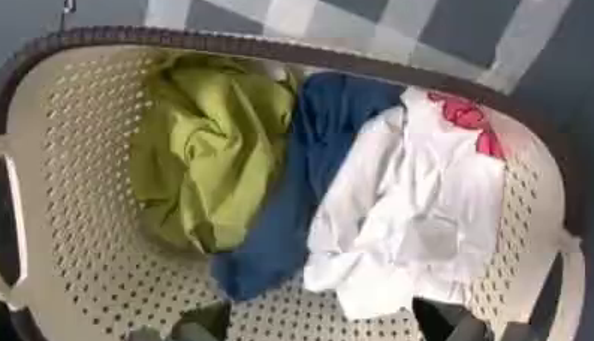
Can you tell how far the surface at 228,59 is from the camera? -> 53.8 centimeters
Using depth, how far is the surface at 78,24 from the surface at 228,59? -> 17.8 centimeters
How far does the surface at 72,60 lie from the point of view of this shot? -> 38.1 centimeters
